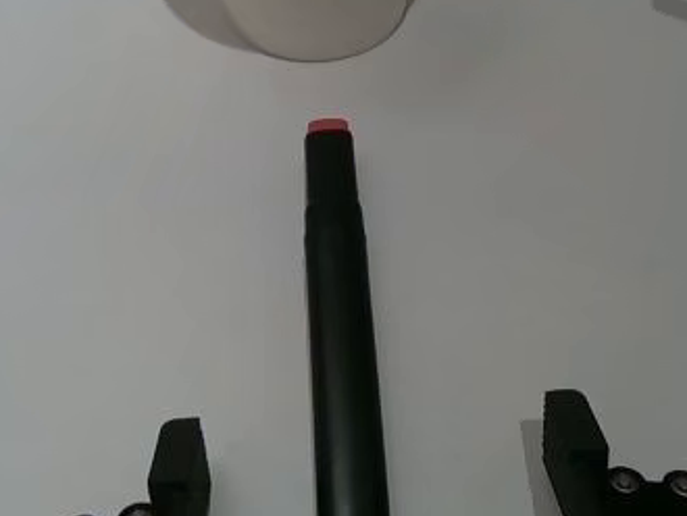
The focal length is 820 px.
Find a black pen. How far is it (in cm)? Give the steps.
Pixel: (346, 363)
Endpoints: (311, 364), (375, 362)
Span in the image = √((375 − 311)² + (364 − 362)²) = 64 px
True span ≈ 1.5 cm
Distance from the camera = focal length × true span ÷ span in the image = 820 × 1.5 ÷ 64 = 19.2 cm
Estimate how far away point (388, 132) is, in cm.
24.6
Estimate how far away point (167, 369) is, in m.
0.200
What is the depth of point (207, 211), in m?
0.228
